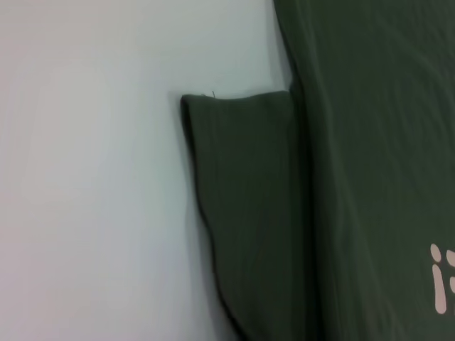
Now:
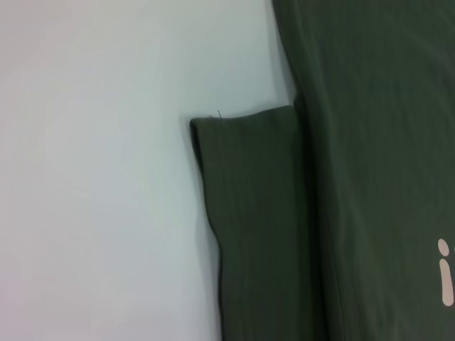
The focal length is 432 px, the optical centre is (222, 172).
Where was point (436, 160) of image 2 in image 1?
[427, 163]
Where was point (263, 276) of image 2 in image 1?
[257, 273]
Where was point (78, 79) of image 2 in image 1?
[56, 38]
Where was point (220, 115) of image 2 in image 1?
[213, 95]
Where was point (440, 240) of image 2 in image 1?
[432, 245]
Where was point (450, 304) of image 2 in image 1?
[443, 312]
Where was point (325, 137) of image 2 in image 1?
[323, 127]
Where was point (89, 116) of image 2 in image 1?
[67, 79]
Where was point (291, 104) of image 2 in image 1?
[286, 89]
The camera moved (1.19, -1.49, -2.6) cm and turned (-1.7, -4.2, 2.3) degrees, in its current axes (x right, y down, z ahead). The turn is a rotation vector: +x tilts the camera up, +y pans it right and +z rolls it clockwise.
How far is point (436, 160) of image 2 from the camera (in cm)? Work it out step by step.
Match in image 1: (427, 163)
Lens distortion: small
Corrected for the turn = (427, 163) rotated by (1.7, 4.2, -2.3) degrees = (467, 140)
Disparity in x = 467 - 436 = 31 px
Pixels from centre = 467 - 222 = 245 px
Depth = (focal length * move right - pixels from centre * move ahead) / disparity = (432 * 1.19 - 245 * (-2.6)) / 31 = (514.08 - (-637)) / 31 = 1151.08 / 31 = 37.1 cm
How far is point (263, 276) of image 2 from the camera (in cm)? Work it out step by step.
Match in image 1: (257, 273)
Lens distortion: small
Corrected for the turn = (257, 273) rotated by (1.7, 4.2, -2.3) degrees = (293, 258)
Disparity in x = 293 - 263 = 30 px
Pixels from centre = 293 - 222 = 71 px
Depth = (focal length * move right - pixels from centre * move ahead) / disparity = (432 * 1.19 - 71 * (-2.6)) / 30 = (514.08 - (-184.6)) / 30 = 698.68 / 30 = 23.3 cm
